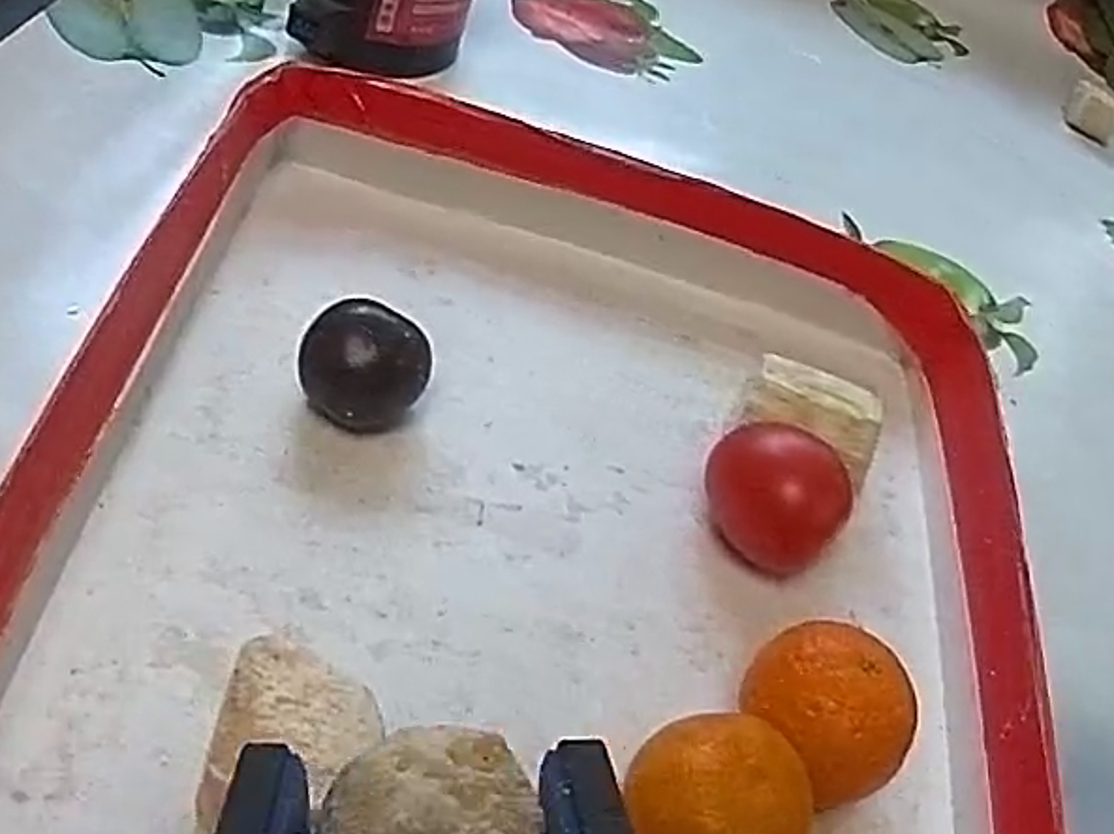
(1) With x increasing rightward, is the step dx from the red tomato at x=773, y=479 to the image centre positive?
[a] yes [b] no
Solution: b
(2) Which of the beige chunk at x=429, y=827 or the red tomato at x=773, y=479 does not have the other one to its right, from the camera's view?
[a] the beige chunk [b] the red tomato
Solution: b
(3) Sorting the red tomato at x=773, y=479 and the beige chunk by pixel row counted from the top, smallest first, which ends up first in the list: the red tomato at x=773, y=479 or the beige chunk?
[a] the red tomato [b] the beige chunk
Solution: a
